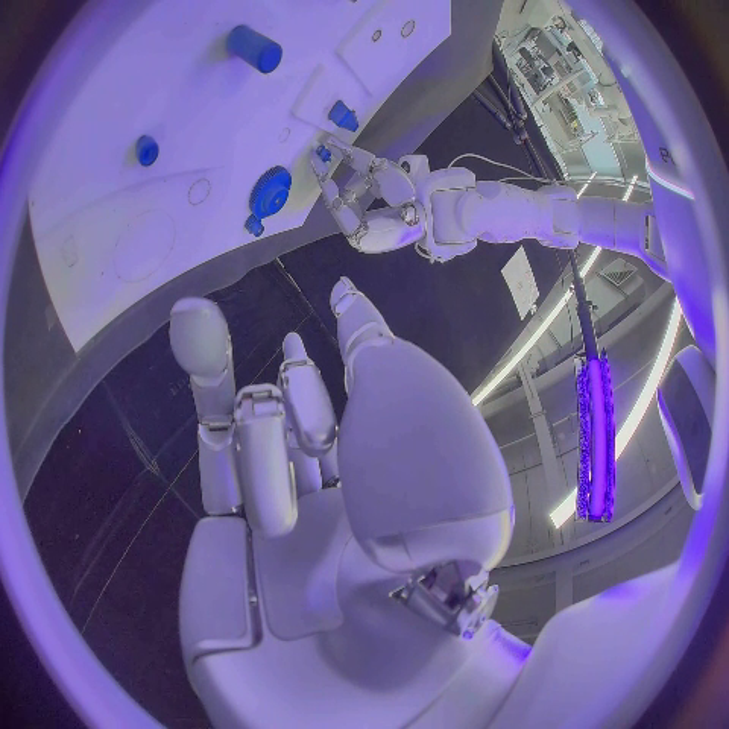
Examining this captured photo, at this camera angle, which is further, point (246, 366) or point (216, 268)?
point (246, 366)

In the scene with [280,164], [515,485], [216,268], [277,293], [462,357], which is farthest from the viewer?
[515,485]

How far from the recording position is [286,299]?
911 millimetres

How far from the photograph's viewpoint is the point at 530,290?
3.087ft

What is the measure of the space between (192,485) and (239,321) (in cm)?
51.6

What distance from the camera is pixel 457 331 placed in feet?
3.333

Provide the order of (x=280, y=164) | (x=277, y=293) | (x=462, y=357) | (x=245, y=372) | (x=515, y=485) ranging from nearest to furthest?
1. (x=280, y=164)
2. (x=245, y=372)
3. (x=277, y=293)
4. (x=462, y=357)
5. (x=515, y=485)

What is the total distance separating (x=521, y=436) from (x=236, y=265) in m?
3.131

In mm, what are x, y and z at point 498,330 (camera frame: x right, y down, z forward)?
(817, -155, 1010)

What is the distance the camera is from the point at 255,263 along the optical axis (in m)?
0.336

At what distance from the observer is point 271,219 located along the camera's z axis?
0.887 feet

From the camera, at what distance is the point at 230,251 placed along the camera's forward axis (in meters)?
0.238

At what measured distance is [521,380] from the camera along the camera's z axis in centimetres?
225.7

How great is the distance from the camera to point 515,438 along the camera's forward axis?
2.202m

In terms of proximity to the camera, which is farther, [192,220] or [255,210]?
[255,210]

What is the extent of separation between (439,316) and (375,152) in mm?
754

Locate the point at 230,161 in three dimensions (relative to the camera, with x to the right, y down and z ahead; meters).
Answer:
(-0.117, -0.149, 0.131)

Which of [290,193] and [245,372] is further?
[245,372]

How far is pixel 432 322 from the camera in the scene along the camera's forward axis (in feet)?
3.245

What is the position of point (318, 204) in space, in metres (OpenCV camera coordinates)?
(-0.081, -0.261, 0.365)

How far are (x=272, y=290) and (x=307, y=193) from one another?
2.119 feet

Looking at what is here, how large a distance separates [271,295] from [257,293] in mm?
66

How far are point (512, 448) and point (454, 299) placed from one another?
7.962 feet
